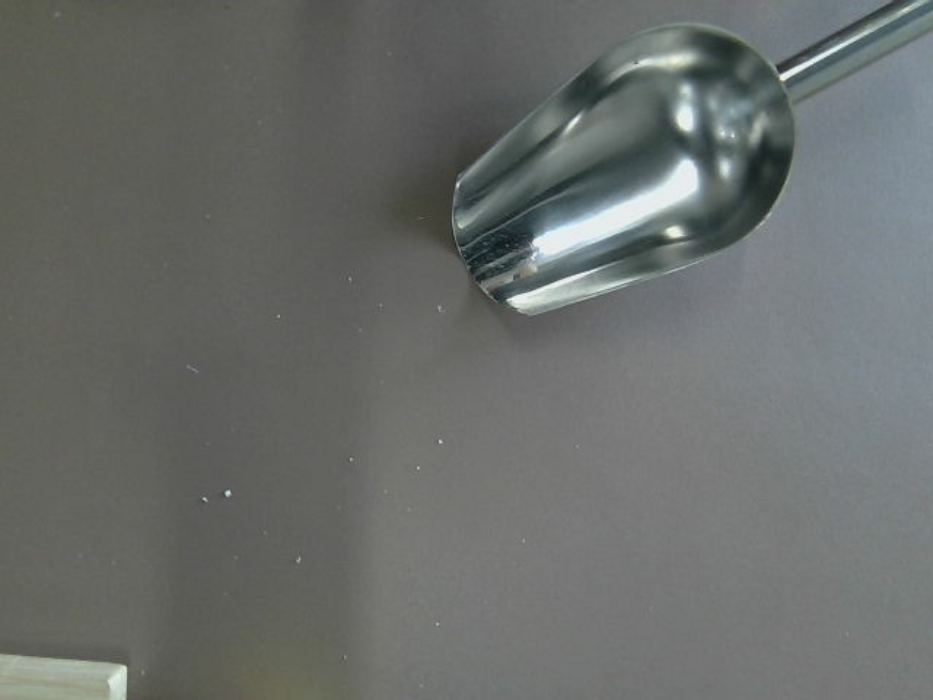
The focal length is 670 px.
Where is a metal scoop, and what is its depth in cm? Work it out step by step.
Location: (626, 159)
Edge pixels: (627, 41), (763, 218)
Size in pixels = sqrt((763 - 627)**2 + (218 - 41)**2) = 223 px
Real size ~ 9.4 cm
Depth = focal length * real size / size in pixels = 670 * 9.4 / 223 = 28.2 cm
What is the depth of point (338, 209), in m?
0.318
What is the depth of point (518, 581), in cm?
32.6
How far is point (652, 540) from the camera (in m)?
0.328
